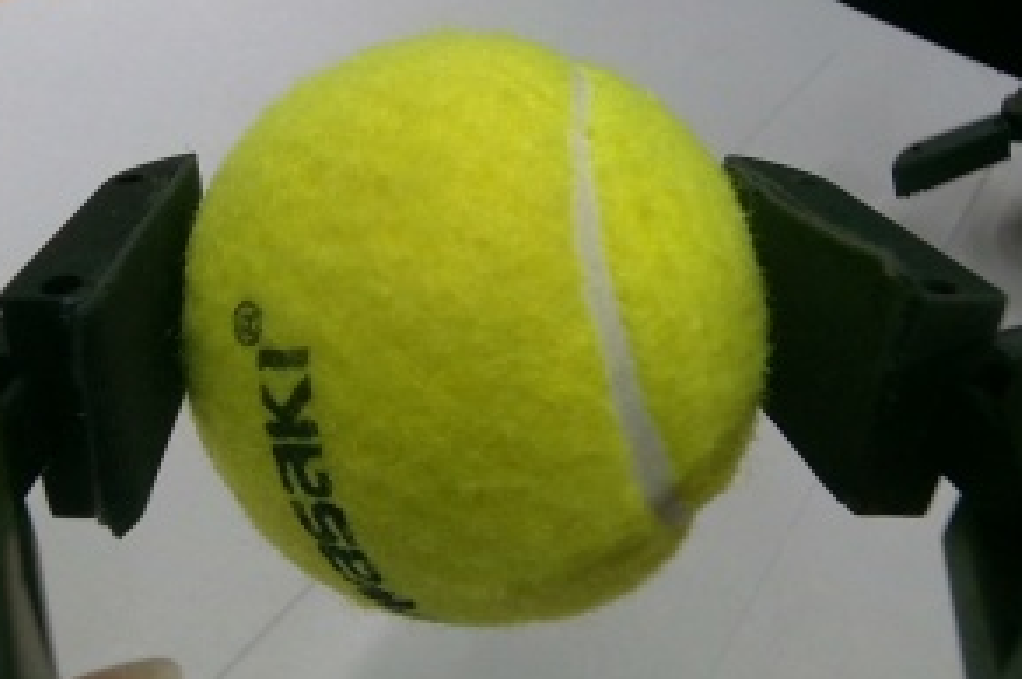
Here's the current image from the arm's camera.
How far off is the tennis ball from whoever took this picture? (in centimeters) Return JSON. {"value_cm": 6.0}
What's the grasp width for the tennis ball? (in centimeters) Return JSON. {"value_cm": 5.6}
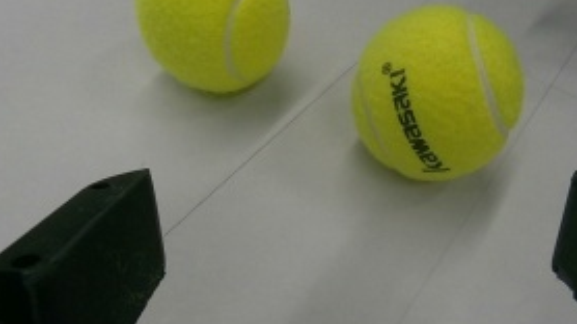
How far off is the tennis ball at 438,88 from whoever took this picture? (in centimeters) Return JSON. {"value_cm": 15.3}
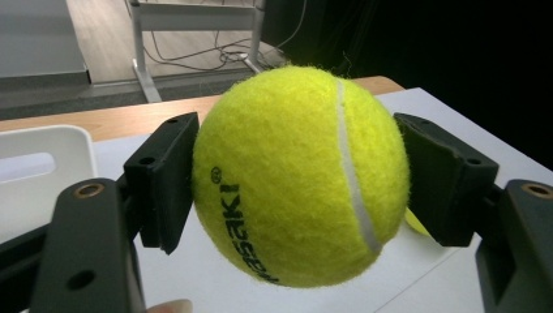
How far off is the tennis ball at 300,172 from whoever took this picture? (in centimeters) Return JSON. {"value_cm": 6.0}
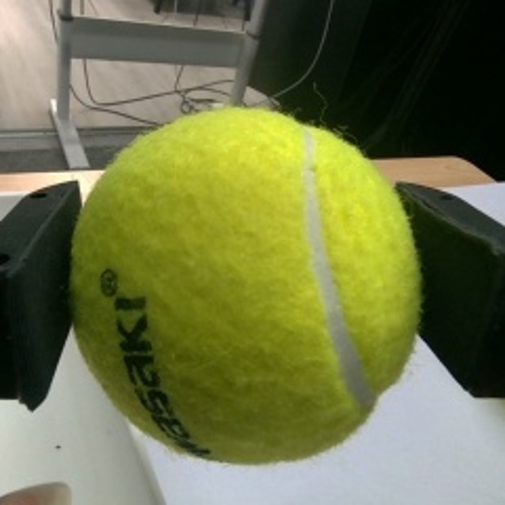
How far off is the tennis ball from whoever took this picture? (in centimeters) Return JSON. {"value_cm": 6.0}
